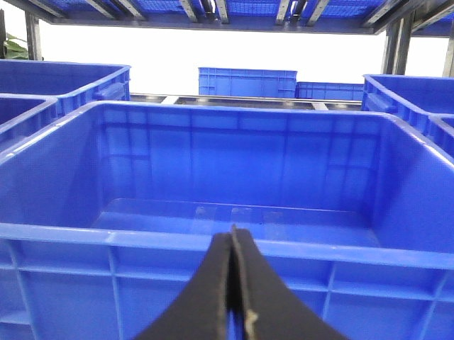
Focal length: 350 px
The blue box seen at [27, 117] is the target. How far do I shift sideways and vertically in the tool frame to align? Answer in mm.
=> left by 248 / down by 29
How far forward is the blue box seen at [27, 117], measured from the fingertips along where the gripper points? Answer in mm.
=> 325
